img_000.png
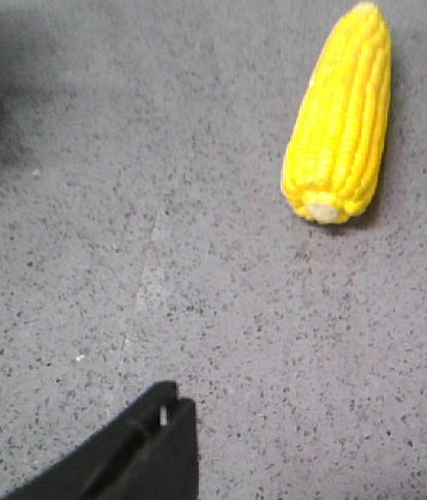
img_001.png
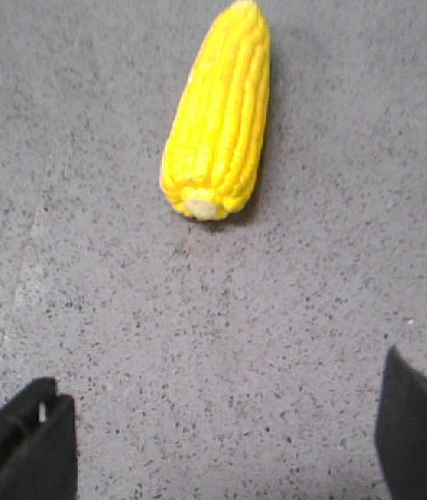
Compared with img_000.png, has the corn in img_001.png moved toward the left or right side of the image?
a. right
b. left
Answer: b
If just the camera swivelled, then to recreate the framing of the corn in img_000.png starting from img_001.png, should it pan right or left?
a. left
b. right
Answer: a
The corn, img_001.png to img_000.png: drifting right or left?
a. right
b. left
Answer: a
